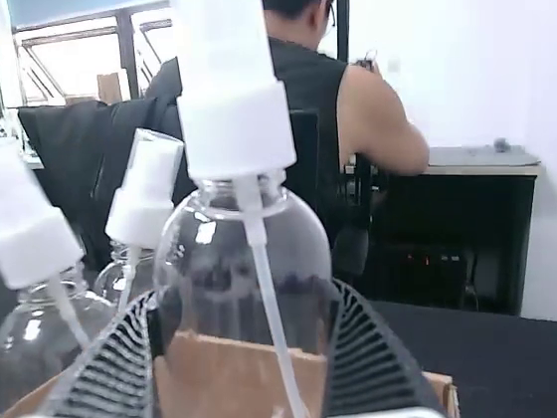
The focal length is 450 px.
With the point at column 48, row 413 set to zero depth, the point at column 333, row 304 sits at 36 millimetres.
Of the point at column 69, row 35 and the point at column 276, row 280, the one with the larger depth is the point at column 69, row 35.
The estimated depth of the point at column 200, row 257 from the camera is 106 millimetres.
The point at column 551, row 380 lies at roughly 254 millimetres from the camera.
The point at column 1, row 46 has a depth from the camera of 2728 millimetres.
